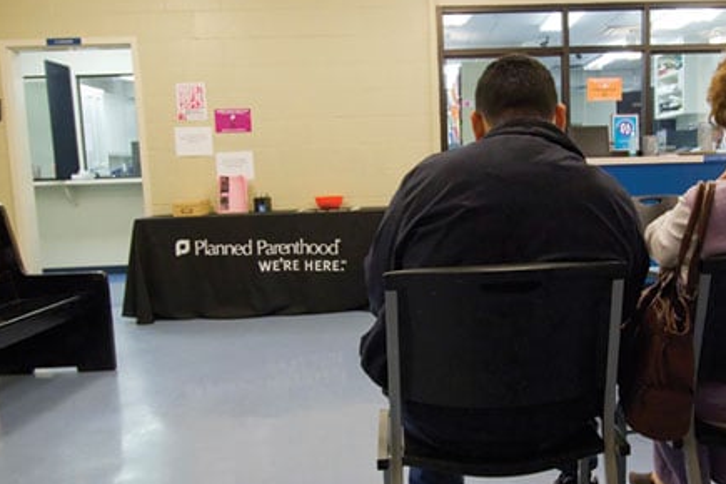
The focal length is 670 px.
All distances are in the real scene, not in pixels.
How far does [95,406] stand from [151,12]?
154 inches

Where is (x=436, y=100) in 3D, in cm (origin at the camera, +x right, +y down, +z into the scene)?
(67, -124, 593)

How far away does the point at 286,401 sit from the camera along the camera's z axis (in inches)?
123

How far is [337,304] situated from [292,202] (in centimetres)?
133

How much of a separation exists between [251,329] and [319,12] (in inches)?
113

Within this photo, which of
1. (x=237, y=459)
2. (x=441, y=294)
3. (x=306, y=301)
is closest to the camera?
(x=441, y=294)

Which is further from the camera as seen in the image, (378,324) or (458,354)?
(378,324)

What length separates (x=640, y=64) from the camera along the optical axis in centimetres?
577

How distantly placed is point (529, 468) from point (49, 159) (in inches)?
310

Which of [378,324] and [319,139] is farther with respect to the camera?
[319,139]

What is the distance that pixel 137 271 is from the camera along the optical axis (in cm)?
516

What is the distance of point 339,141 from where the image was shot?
602 cm

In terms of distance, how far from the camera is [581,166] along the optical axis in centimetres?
138

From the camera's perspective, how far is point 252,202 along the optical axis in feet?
19.6

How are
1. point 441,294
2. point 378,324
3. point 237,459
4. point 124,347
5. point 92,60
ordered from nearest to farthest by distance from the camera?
1. point 441,294
2. point 378,324
3. point 237,459
4. point 124,347
5. point 92,60

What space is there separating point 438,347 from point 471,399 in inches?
4.8

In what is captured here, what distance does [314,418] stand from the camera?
9.40 feet

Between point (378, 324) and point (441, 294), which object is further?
point (378, 324)

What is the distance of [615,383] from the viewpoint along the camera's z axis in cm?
126

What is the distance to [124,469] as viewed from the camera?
2487 mm

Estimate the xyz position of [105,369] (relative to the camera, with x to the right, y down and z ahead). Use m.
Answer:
(-1.35, 0.69, 3.78)

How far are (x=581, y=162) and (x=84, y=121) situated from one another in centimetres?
775

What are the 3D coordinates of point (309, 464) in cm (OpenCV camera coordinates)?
(-18, 79, 240)
